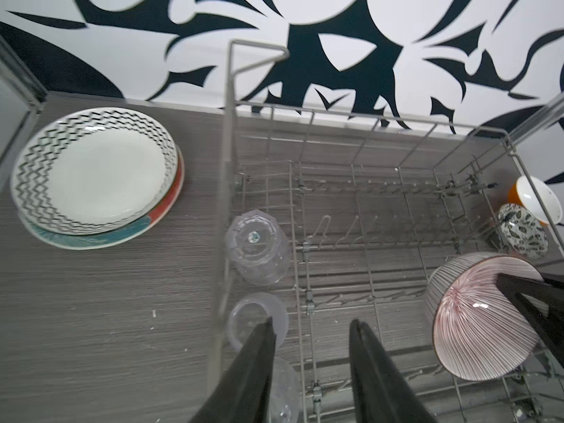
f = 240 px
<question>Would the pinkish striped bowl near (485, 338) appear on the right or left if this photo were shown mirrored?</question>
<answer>left</answer>
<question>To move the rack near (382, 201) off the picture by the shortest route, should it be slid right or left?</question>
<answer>right</answer>
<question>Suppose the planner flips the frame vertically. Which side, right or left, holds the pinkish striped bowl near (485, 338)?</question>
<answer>right</answer>
